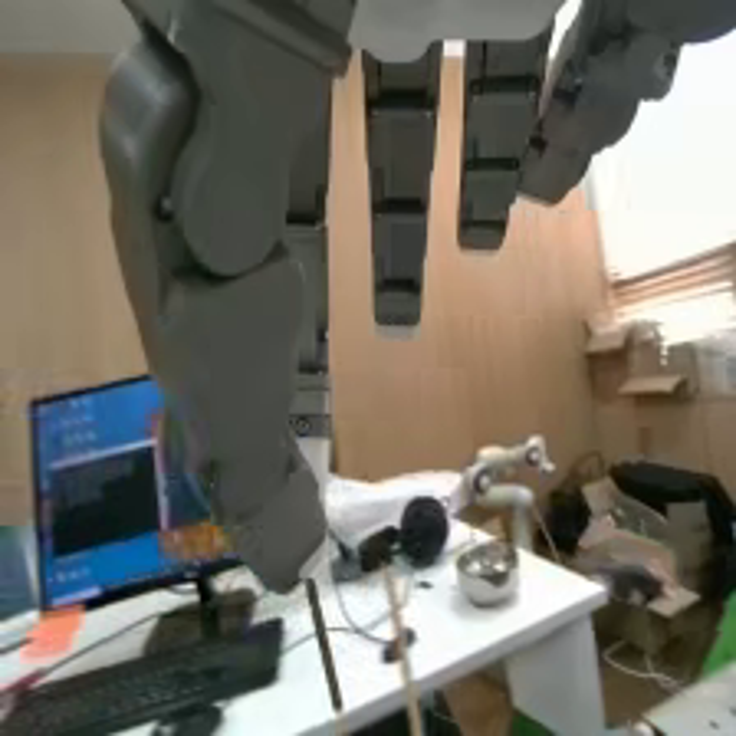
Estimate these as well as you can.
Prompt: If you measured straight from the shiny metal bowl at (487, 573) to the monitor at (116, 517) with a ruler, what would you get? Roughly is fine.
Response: 71 cm

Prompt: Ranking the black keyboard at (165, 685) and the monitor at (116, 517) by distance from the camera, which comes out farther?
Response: the monitor

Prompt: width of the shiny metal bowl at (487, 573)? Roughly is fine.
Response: 10 cm

